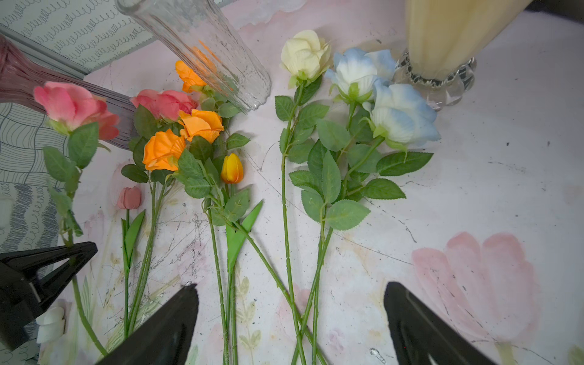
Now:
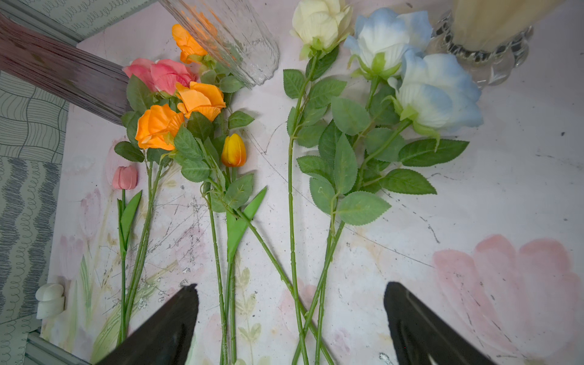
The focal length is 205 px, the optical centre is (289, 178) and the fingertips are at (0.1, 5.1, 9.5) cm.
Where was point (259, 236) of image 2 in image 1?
[256, 246]
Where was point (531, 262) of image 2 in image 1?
[493, 254]
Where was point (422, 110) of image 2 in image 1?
[391, 129]
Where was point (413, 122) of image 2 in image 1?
[385, 139]
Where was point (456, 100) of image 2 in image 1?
[417, 120]
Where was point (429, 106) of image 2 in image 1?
[396, 125]
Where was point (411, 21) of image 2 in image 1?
[377, 57]
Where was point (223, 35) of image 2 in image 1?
[222, 71]
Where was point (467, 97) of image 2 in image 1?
[425, 117]
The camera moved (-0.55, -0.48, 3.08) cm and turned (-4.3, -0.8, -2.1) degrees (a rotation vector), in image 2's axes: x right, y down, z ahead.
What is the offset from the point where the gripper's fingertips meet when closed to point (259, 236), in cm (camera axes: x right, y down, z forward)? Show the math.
Match in image 1: (256, 246)
Lens distortion: small
Corrected for the turn = (256, 246) rotated by (4.3, 0.8, 2.1) degrees = (257, 228)
Disparity in y = 228 - 236 = -8 px, too small to triangulate
Estimated depth ≈ 28.1 cm
Right of the camera ≈ -4.0 cm
Down from the camera ≈ 7.4 cm
From the fingertips = (right, down, depth) - fingertips = (-4.0, 7.4, 28.1) - (0.1, 5.1, 9.5) = (-4.1, 2.3, 18.6) cm
Between the fingers? no
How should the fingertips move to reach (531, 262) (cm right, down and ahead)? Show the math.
Match in image 1: (493, 254)
Lens distortion: small
Corrected for the turn = (493, 254) rotated by (4.3, 0.8, 2.1) degrees = (491, 245)
Disparity in x = 491 - 531 = -40 px
Pixels from centre = 491 - 289 = 202 px
Depth = (focal length × move right - pixels from centre × move ahead) / disparity = (205 × (-0.55) - 202 × 3.08) / (-40) = (-112.75 - 622.16) / (-40) = -734.91 / (-40) = 18.4 cm
Right of the camera ≈ 21.9 cm
Down from the camera ≈ 7.1 cm
From the fingertips = (right, down, depth) - fingertips = (21.9, 7.1, 18.4) - (0.1, 5.1, 9.5) = (21.8, 2.0, 8.9) cm
Between the fingers? no
